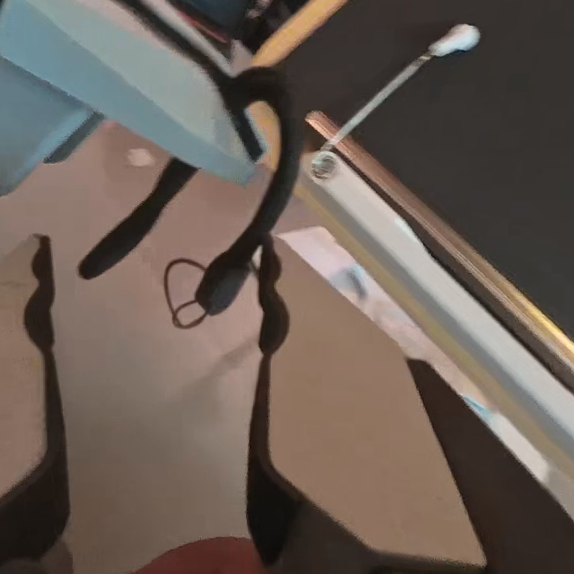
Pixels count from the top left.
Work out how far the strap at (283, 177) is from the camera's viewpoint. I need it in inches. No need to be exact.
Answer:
5in from the camera.
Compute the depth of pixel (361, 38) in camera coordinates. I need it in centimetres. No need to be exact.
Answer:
Estimated at 28cm.
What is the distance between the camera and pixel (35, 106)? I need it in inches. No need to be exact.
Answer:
About 4in.
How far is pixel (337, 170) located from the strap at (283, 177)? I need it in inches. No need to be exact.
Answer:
About 5in apart.
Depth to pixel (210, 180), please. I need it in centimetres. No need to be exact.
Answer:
About 39cm.
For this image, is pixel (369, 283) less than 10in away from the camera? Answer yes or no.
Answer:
no
